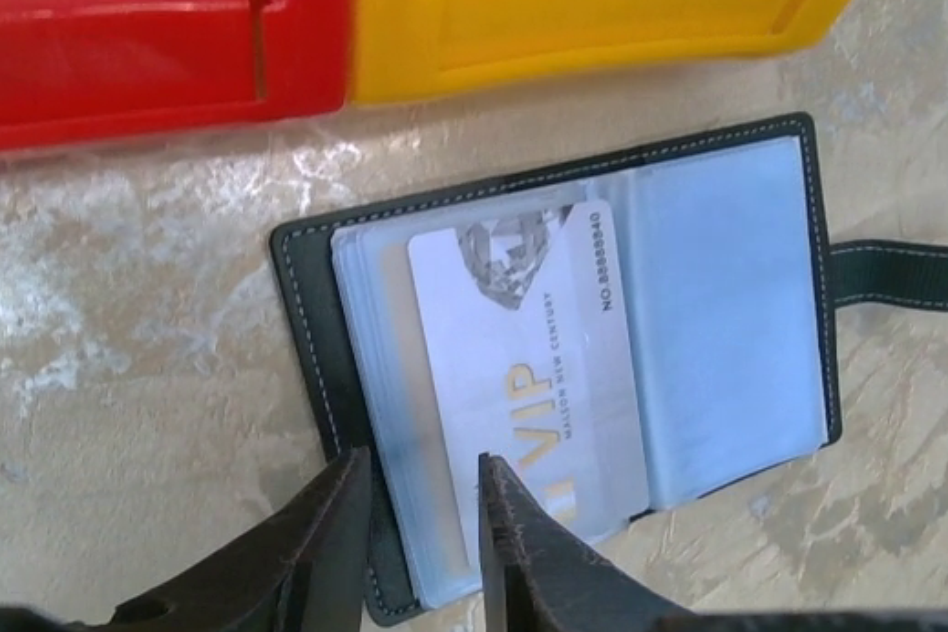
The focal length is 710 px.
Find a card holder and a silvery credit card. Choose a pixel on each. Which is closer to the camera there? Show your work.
Card holder: at (735, 282), depth ~ 20.1 cm
Silvery credit card: at (519, 291), depth ~ 17.4 cm
Comparison: 17.4 < 20.1
Answer: silvery credit card
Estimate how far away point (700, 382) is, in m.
0.20
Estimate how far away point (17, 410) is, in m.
0.15
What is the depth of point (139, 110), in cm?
12.0
